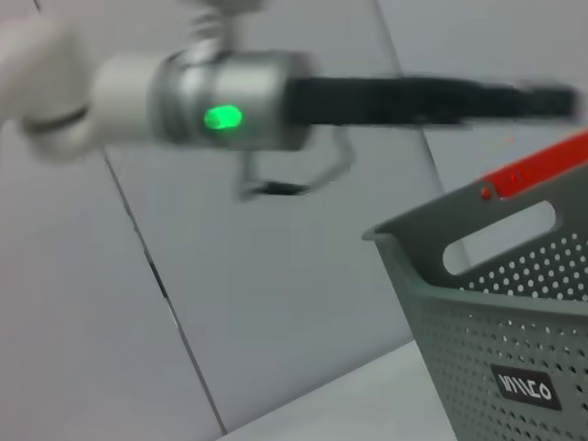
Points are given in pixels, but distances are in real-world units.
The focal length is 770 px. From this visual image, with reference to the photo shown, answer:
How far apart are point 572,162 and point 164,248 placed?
1.480ft

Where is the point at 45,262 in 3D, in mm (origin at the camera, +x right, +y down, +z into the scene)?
(-267, 46, 843)

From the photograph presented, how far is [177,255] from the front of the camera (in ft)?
2.88

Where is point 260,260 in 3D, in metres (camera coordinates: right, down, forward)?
(-0.040, 0.046, 0.904)

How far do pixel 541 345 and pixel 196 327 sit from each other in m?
0.55

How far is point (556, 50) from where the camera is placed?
2.400 ft

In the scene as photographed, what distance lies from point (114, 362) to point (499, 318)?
1.798 feet

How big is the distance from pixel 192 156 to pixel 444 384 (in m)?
0.45

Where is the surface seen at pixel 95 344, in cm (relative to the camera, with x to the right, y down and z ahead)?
(-21.8, 13.7, 85.7)

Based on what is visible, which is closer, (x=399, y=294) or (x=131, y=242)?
(x=399, y=294)

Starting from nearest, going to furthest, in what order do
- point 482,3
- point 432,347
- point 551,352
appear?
point 551,352 < point 432,347 < point 482,3

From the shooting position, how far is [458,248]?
0.97 m

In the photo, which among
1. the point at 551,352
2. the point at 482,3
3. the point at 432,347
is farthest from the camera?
the point at 482,3

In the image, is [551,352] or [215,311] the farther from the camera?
[215,311]

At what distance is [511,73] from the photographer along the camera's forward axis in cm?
79.2

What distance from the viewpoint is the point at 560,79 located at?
73.8 cm

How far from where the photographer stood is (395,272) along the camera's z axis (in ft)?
1.74

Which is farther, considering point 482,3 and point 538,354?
point 482,3

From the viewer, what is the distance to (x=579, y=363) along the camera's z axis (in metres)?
0.37

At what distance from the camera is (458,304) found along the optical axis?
0.46 metres

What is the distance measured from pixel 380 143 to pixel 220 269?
0.806ft

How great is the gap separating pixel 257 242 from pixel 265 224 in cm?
2.3

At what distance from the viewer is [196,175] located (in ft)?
2.90
